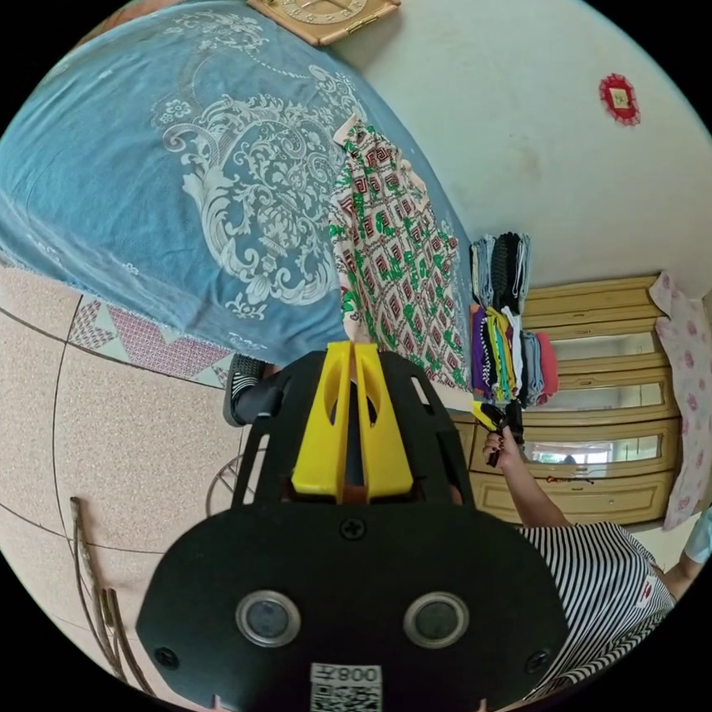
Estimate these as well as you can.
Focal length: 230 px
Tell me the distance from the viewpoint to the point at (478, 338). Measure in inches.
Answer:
35.7 inches.
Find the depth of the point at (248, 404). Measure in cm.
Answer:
49.8 centimetres.
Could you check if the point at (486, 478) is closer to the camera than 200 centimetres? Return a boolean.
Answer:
True
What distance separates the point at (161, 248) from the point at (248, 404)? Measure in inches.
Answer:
16.0 inches.
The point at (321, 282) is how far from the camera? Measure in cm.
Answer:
29.5 centimetres.
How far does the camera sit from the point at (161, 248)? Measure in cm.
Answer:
15.7 centimetres.
